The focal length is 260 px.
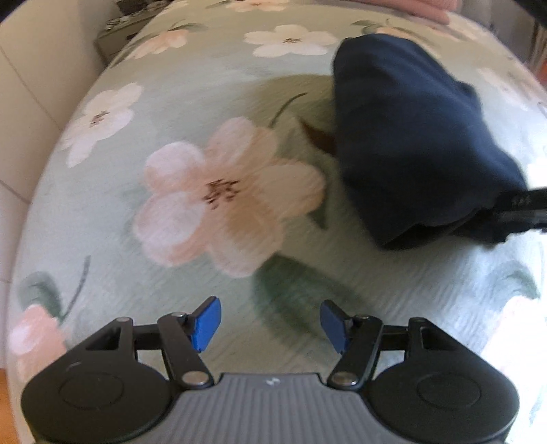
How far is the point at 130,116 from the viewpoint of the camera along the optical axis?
1.089 ft

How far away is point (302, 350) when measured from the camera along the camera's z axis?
0.681ft

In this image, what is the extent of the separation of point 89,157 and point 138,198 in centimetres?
15.0

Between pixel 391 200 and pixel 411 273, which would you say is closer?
pixel 391 200

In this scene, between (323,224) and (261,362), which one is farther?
(323,224)

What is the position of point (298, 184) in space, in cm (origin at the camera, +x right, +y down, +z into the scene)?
(2.7, -6.1, 26.9)

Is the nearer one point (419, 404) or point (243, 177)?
point (419, 404)

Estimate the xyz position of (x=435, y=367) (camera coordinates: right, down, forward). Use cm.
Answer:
(4.7, 3.7, 5.7)

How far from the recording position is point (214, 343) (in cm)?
21.1

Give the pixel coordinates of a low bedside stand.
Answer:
[116,30]

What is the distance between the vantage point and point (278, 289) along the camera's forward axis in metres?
0.228

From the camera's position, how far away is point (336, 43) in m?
0.405

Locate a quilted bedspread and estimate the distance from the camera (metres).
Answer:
(212, 102), 0.329 metres

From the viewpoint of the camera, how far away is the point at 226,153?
0.948 feet

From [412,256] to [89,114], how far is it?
1.881 feet

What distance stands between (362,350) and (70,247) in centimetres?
34.3

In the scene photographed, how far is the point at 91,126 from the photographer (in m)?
0.335

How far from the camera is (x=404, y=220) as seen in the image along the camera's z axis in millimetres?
182

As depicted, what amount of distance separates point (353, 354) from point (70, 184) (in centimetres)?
41.6
